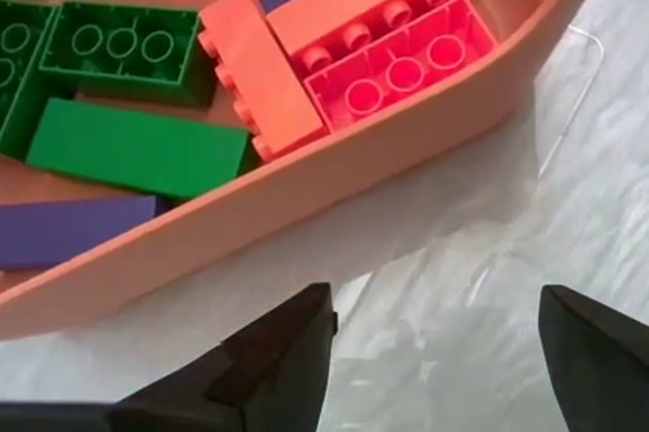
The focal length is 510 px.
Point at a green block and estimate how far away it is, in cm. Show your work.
Location: (169, 156)
Edge pixels: (137, 189), (151, 114)
Size in pixels = √((151 - 137)² + (189 - 114)²) = 76 px
True size ≈ 2.9 cm
Depth = focal length · true size / size in pixels = 510 · 2.9 / 76 = 19.5 cm
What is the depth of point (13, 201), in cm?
21.0
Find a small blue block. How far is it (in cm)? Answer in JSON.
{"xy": [36, 234], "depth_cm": 19.0}
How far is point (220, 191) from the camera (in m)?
0.116
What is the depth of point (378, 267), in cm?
18.4
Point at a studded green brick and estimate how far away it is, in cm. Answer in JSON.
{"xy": [2, 92], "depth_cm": 20.2}
